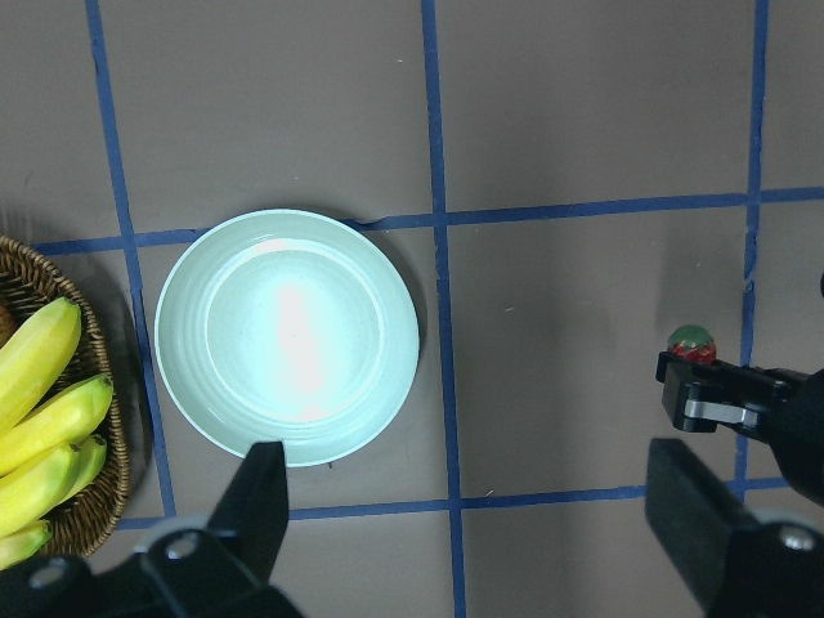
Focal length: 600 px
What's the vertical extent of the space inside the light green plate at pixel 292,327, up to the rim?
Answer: 1.8 centimeters
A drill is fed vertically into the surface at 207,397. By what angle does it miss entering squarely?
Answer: 27 degrees
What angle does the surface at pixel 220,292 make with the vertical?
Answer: 78 degrees
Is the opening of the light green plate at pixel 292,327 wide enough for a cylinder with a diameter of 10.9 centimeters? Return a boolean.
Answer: true
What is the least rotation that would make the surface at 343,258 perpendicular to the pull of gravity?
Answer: 25 degrees
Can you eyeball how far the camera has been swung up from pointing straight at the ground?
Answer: 12 degrees
